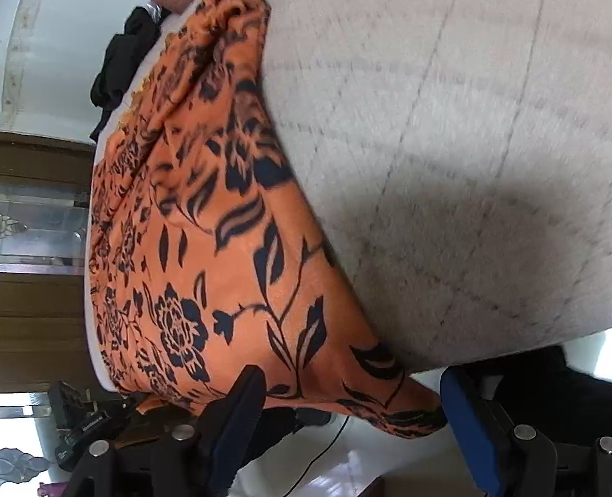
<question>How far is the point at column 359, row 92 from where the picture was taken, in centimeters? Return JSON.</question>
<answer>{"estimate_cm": 11.1}</answer>
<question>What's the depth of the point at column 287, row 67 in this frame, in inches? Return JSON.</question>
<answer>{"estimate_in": 5.8}</answer>
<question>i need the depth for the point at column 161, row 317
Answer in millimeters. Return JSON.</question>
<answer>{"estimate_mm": 221}</answer>
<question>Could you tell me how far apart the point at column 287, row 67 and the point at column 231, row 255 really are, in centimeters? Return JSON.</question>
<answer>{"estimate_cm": 10.2}</answer>
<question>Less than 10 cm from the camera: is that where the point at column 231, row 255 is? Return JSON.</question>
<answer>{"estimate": false}</answer>
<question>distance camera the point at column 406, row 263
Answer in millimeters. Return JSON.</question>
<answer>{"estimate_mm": 99}</answer>
